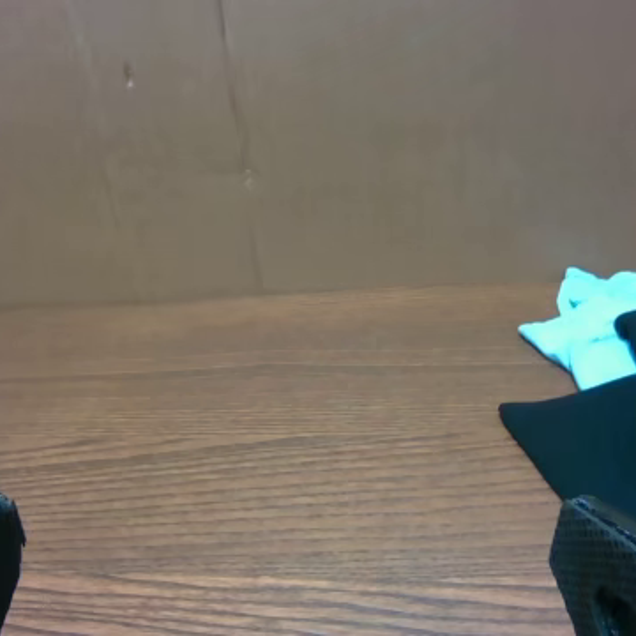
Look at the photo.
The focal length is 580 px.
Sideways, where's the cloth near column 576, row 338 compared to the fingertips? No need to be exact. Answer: It's 24 centimeters to the right.
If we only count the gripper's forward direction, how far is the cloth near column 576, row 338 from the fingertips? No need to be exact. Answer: The cloth near column 576, row 338: 35 centimeters.
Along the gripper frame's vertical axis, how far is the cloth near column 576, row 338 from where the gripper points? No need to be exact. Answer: The gripper should go 14 centimeters down.
